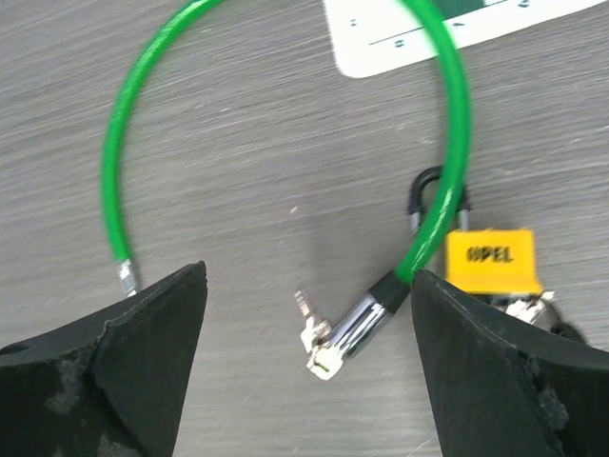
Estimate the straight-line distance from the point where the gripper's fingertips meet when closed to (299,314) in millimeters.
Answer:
130

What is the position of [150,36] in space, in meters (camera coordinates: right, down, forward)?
(-0.121, -0.150, 0.324)

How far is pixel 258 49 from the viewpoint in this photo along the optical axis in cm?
29.5

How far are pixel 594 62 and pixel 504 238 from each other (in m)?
0.118

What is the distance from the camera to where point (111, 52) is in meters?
0.334

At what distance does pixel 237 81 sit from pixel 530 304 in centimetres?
24.1

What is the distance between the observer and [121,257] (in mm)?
311

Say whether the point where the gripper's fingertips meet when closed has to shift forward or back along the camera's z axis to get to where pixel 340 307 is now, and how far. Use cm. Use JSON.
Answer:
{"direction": "forward", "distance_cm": 11.6}

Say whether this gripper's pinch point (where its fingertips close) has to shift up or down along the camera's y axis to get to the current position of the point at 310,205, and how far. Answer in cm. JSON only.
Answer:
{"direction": "up", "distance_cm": 3.3}

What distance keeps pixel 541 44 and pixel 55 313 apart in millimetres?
397

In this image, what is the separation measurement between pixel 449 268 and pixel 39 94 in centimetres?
36.1

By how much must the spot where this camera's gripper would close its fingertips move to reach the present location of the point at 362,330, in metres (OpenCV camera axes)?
(0.034, 0.044, 0.095)

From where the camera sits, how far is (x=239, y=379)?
0.283 meters

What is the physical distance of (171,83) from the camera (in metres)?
0.315

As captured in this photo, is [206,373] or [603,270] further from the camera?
[206,373]

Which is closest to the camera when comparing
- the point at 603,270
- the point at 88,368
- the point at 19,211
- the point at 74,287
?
the point at 88,368

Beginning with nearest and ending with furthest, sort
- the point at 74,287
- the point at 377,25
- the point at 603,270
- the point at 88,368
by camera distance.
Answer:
the point at 88,368 → the point at 603,270 → the point at 377,25 → the point at 74,287

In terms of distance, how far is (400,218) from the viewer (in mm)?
258

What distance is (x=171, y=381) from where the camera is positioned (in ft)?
0.385

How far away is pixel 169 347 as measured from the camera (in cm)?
11.5

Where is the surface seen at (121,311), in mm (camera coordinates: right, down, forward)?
(-44, 20, 99)

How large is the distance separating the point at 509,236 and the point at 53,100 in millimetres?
365

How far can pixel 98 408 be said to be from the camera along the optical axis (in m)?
0.078

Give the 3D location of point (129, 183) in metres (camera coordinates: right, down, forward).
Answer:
(-0.135, -0.035, 0.321)

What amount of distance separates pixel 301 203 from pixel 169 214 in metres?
0.103

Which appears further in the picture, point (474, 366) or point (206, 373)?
point (206, 373)

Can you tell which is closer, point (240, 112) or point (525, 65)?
point (525, 65)
